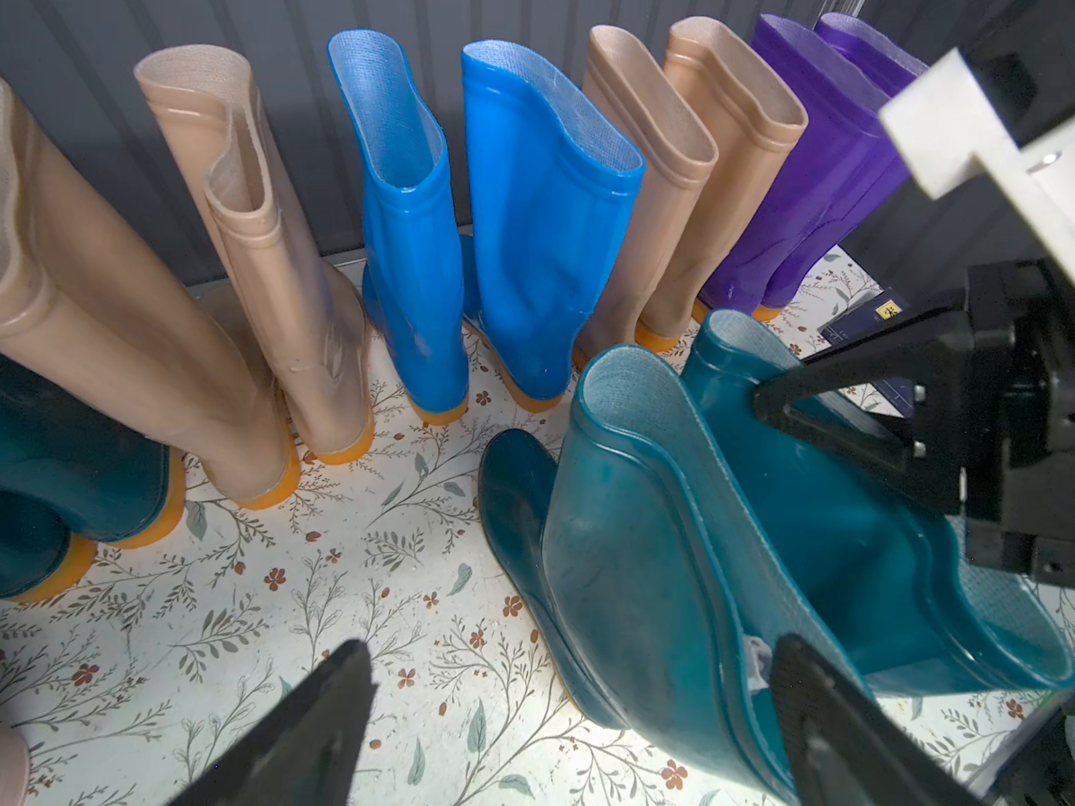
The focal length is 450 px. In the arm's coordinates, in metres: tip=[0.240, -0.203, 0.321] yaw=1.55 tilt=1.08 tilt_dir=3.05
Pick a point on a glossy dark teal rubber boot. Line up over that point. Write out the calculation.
Glossy dark teal rubber boot: at (938, 625)
Where the gripper would land: (518, 713)
Error right in the image ≈ 0.148 m
Error up in the image ≈ 0.018 m
Image right, in the arm's axes = (cos(yaw), sin(yaw)) = (cos(1.55), sin(1.55)) = (0.021, 1.000)
Image up, in the arm's axes = (-sin(yaw), cos(yaw)) = (-1.000, 0.021)
Move = error right · image right + error up · image up = 0.148 · (0.021, 1.000) + 0.018 · (-1.000, 0.021) = (-0.015, 0.148) m
New position = tip + move = (0.240, -0.203) + (-0.015, 0.148) = (0.225, -0.055) m
Distance to move = √((-0.015)² + 0.148²) = 0.149 m
Already lined up (within 0.02 m)? 0.149 ≥ 0.02, so no
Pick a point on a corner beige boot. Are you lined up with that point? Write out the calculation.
Corner beige boot: at (302, 303)
Where the gripper would land: (518, 713)
Error right in the image ≈ -0.143 m
Error up in the image ≈ 0.181 m
Image right, in the arm's axes = (cos(yaw), sin(yaw)) = (cos(1.55), sin(1.55)) = (0.021, 1.000)
Image up, in the arm's axes = (-sin(yaw), cos(yaw)) = (-1.000, 0.021)
Move = error right · image right + error up · image up = -0.143 · (0.021, 1.000) + 0.181 · (-1.000, 0.021) = (-0.184, -0.139) m
New position = tip + move = (0.240, -0.203) + (-0.184, -0.139) = (0.056, -0.342) m
Distance to move = √((-0.184)² + (-0.139)²) = 0.231 m
Lined up (within 0.02 m)? 0.231 ≥ 0.02, so no
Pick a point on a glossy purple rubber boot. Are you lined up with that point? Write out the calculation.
Glossy purple rubber boot: at (826, 177)
Where the gripper would land: (518, 713)
Error right in the image ≈ 0.236 m
Error up in the image ≈ 0.356 m
Image right, in the arm's axes = (cos(yaw), sin(yaw)) = (cos(1.55), sin(1.55)) = (0.021, 1.000)
Image up, in the arm's axes = (-sin(yaw), cos(yaw)) = (-1.000, 0.021)
Move = error right · image right + error up · image up = 0.236 · (0.021, 1.000) + 0.356 · (-1.000, 0.021) = (-0.351, 0.243) m
New position = tip + move = (0.240, -0.203) + (-0.351, 0.243) = (-0.111, 0.040) m
Distance to move = √((-0.351)² + 0.243²) = 0.427 m
Lined up (within 0.02 m)? 0.427 ≥ 0.02, so no
